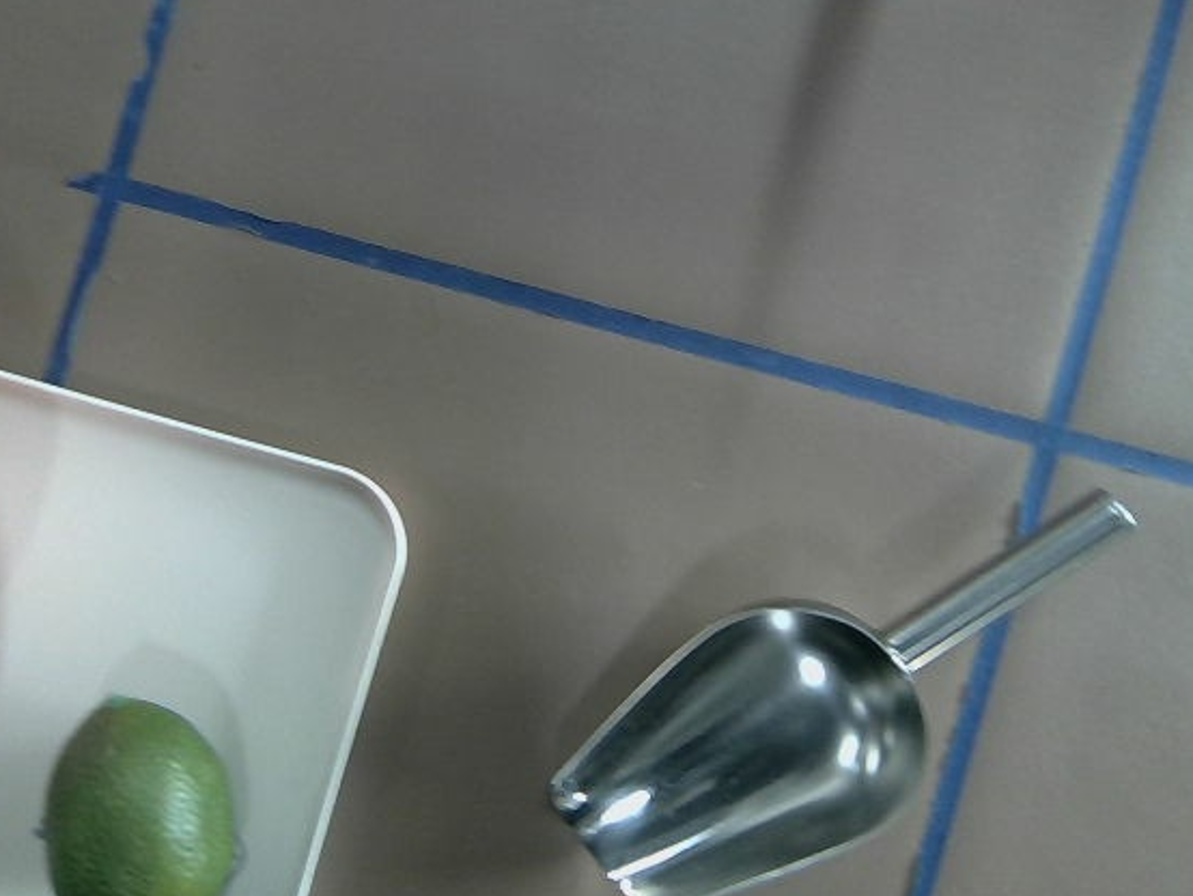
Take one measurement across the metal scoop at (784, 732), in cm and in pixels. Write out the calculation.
Physical span ~ 24.0 cm
Endpoints: (605, 869), (1100, 493)
Span in the image = sqrt((1100 - 605)**2 + (869 - 493)**2) = 622 px
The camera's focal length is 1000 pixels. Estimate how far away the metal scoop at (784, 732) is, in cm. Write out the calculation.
Distance from the camera = focal length * physical span / span in the image = 1000 * 24.0 / 622 = 38.6 cm
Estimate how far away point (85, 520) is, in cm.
41.6
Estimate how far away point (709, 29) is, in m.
0.41
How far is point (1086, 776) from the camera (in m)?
0.41
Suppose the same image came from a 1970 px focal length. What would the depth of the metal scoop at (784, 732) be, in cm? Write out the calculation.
Distance from the camera = focal length * physical span / span in the image = 1970 * 24.0 / 622 = 76.0 cm
